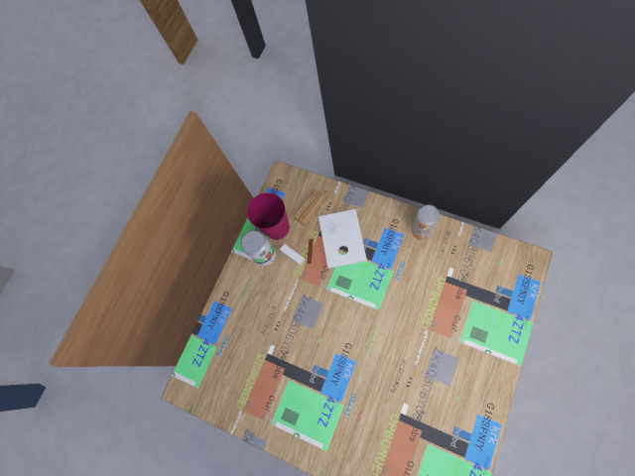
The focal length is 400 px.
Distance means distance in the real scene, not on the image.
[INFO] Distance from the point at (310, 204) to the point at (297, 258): 16.3 centimeters
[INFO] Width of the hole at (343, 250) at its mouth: 2.9 centimeters
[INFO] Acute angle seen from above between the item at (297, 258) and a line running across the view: 38 degrees
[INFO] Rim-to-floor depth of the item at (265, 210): 13.1 centimeters
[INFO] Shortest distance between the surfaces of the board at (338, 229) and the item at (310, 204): 1.8 centimeters
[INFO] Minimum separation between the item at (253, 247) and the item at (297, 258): 1.5 centimeters
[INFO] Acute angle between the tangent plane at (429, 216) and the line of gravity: 89 degrees
